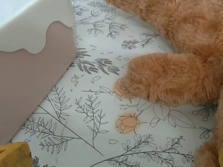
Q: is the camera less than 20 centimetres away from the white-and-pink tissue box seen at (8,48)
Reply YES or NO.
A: YES
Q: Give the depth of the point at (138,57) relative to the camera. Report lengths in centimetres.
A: 17.4 centimetres
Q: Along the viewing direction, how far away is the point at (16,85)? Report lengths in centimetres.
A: 14.4 centimetres
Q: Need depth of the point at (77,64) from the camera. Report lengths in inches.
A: 8.4 inches
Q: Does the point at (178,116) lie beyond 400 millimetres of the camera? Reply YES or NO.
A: NO
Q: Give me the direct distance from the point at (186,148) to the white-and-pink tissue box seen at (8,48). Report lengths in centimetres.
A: 14.8 centimetres
